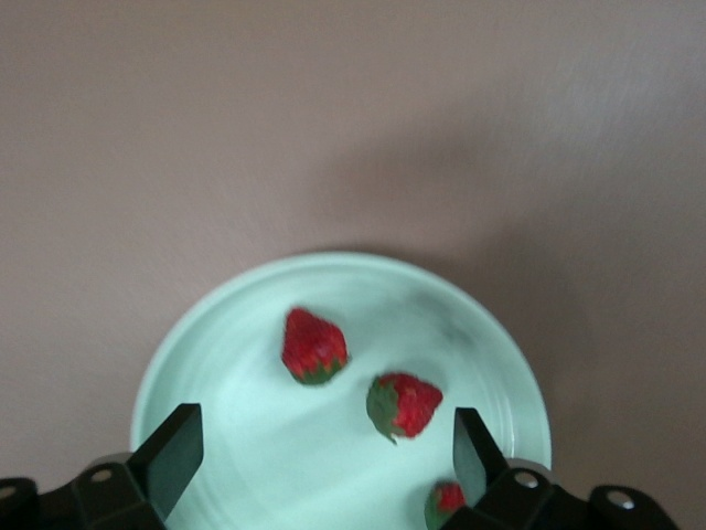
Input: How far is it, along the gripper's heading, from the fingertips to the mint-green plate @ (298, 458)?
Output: About 56 millimetres, forward only.
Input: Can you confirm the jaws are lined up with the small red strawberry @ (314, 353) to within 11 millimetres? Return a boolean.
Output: false
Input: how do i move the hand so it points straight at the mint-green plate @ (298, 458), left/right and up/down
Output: Slide 20 millimetres left and 42 millimetres down.
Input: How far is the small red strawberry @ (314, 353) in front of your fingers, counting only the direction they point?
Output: It's 34 millimetres.
